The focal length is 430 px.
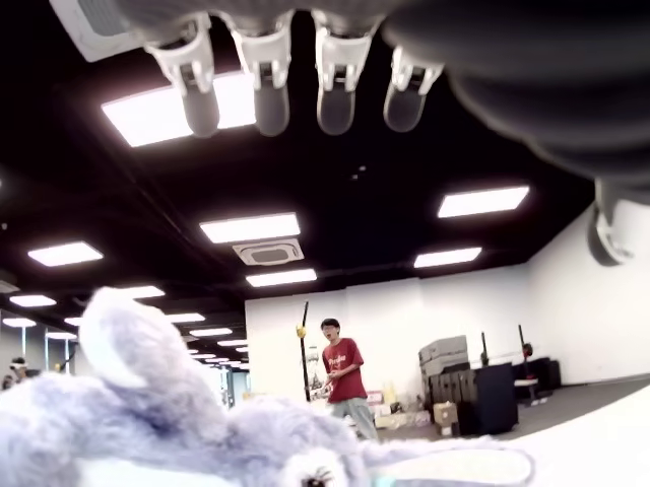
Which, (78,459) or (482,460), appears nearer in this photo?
(78,459)

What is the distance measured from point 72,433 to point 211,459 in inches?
2.50

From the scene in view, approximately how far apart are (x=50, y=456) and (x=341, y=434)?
0.493ft

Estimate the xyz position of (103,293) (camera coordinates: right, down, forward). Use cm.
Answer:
(-8.2, 1.8, 14.1)

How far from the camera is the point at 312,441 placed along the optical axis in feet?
0.618

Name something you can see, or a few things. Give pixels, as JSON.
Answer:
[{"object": "person", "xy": [342, 378]}]

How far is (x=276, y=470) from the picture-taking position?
6.62 inches

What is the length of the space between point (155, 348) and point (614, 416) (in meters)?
0.544

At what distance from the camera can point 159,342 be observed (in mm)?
144

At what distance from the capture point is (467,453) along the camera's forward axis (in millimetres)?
245

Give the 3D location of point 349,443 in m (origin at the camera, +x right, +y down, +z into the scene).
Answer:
(0.015, 0.106, 0.208)

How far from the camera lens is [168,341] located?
0.490ft

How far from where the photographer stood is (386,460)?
0.753 feet

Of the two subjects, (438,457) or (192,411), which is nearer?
(192,411)

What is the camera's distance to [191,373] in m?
0.166

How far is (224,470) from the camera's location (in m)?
0.160

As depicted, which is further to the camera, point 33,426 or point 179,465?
point 179,465

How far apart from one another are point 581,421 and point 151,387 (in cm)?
52.3
